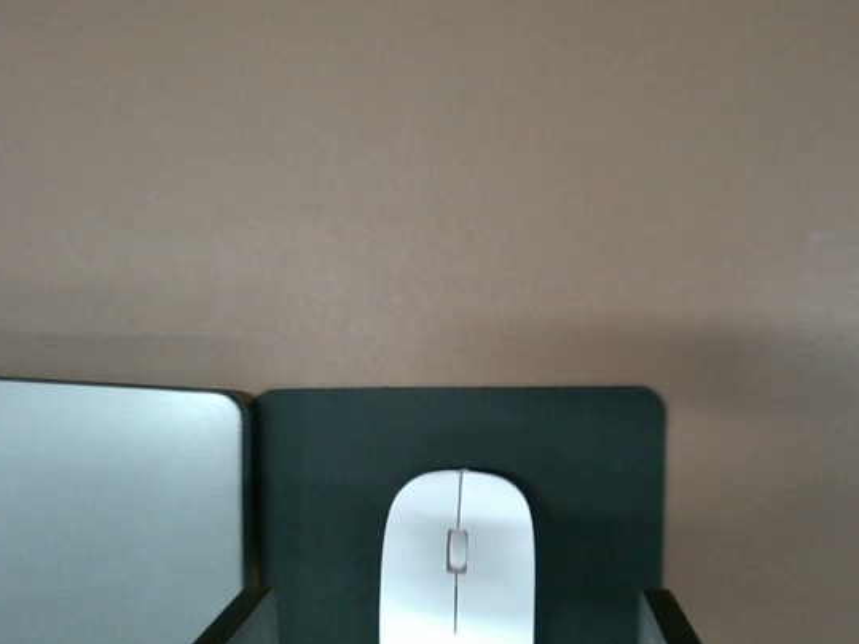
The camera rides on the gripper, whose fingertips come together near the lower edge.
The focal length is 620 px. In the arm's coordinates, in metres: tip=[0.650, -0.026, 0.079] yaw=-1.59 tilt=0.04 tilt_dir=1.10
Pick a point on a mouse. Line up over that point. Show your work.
Mouse: at (456, 608)
Going straight down, the gripper lands at: (476, 541)
Gap right in the image ~ -0.008 m
Gap up in the image ~ -0.026 m
Image right, in the arm's axes = (cos(yaw), sin(yaw)) = (cos(-1.59), sin(-1.59)) = (-0.019, -1.000)
Image up, in the arm's axes = (-sin(yaw), cos(yaw)) = (1.000, -0.019)
Move = gap right * image right + gap up * image up = -0.008 * (-0.019, -1.000) + (-0.026) * (1.000, -0.019) = (-0.026, 0.008) m
Goal = tip + move = (0.650, -0.026) + (-0.026, 0.008) = (0.624, -0.018) m
Distance to move = sqrt((-0.026)**2 + 0.008**2) = 0.027 m
Lined up to begin with (within 0.02 m)? 0.027 >= 0.02, so no
